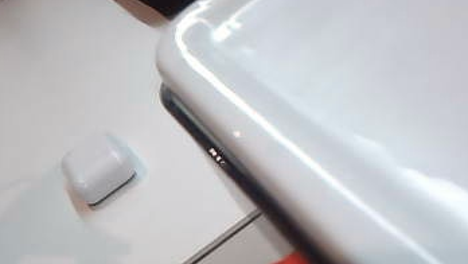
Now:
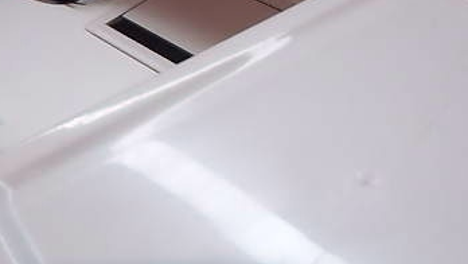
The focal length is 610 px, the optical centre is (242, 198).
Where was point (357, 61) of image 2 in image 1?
out of view
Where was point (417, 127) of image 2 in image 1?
out of view
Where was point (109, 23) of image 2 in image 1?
out of view
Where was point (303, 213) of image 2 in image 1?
out of view
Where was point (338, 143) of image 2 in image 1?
out of view
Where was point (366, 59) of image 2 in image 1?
out of view
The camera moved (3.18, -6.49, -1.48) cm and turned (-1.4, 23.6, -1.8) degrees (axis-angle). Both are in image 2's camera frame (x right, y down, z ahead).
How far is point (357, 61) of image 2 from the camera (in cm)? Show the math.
In image 1: out of view, so can't triangulate
Depth by eye: about 16.8 cm
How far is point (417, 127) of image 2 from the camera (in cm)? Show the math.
In image 1: out of view, so can't triangulate
Depth by eye: about 15.0 cm
